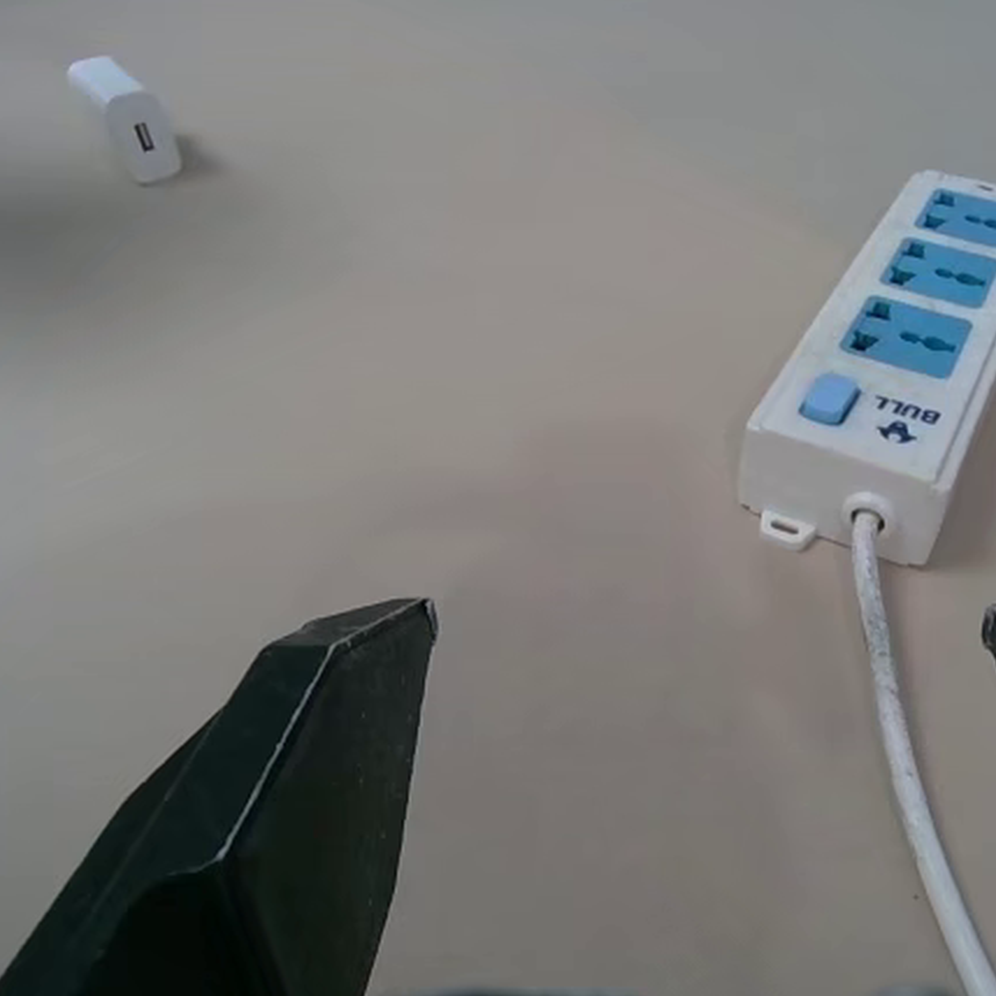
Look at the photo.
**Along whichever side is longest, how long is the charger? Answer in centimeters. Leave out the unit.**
6.2

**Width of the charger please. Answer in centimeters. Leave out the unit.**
2.4

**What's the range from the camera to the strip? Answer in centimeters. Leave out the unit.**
26.5

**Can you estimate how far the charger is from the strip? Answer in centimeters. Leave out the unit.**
34.4

